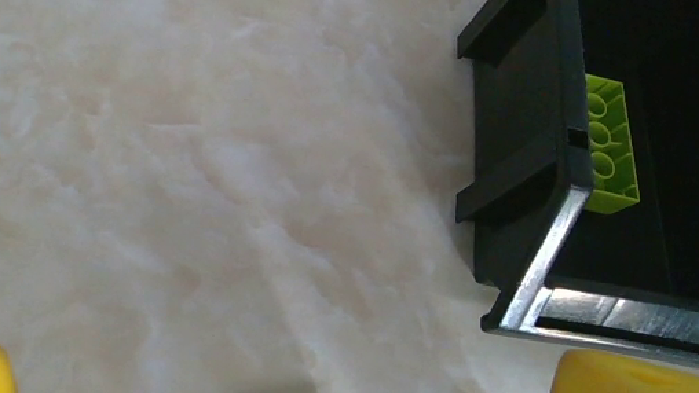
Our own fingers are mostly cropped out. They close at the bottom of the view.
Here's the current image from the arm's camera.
I need to move sideways to line up with the green lego seen at (611, 147), and the move is 6.0 in to the right.
The along-axis distance from the fingertips to the green lego seen at (611, 147) works out to 6.4 in.
